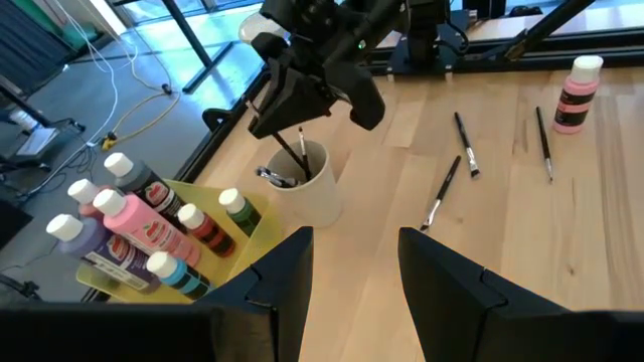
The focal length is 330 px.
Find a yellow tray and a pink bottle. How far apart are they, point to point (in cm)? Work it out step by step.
Yellow tray: pixel (219, 267), depth ≈ 47.1 cm
Pink bottle: pixel (133, 220), depth ≈ 39.2 cm
Offset in the image plane ≈ 11.1 cm
Depth offset = 47.1 - 39.2 = 7.9 cm
Distance = √(offset in the image plane² + depth offset²) = √(11.1² + 7.9²) = 13.6 cm
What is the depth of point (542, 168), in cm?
41.6
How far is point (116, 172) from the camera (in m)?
0.431
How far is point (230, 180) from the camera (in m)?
0.589
